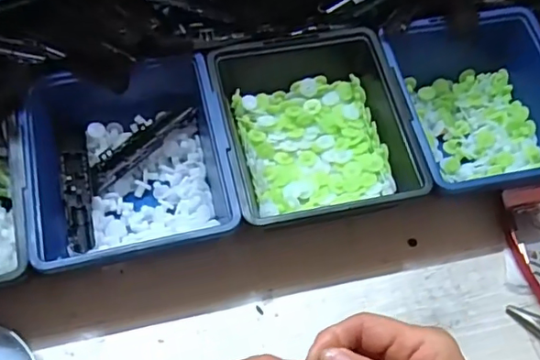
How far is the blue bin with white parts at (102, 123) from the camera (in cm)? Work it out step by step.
Edge pixels: (24, 200), (228, 157)
True size ≈ 16.6 cm
Size in pixels = √((228 - 24)² + (200 - 157)²) = 208 px
Focal length ≈ 540 px
Distance from the camera = focal length · true size / size in pixels = 540 · 16.6 / 208 = 43.1 cm
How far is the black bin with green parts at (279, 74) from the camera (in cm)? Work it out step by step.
Edge pixels: (228, 154), (407, 116)
True size ≈ 15.0 cm
Size in pixels = √((407 - 228)² + (154 - 116)²) = 183 px
Distance from the camera = focal length · true size / size in pixels = 540 · 15.0 / 183 = 44.3 cm
